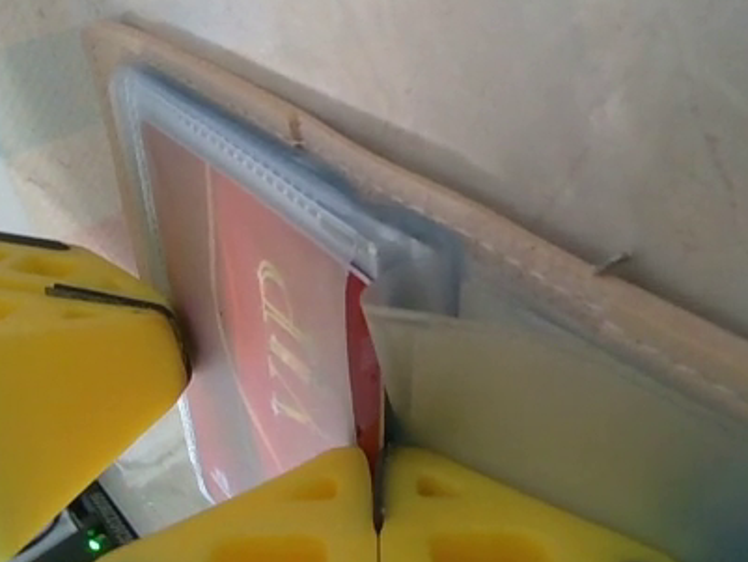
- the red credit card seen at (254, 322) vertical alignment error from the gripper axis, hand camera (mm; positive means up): +11
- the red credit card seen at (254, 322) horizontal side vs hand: left
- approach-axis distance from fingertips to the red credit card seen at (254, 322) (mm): 21
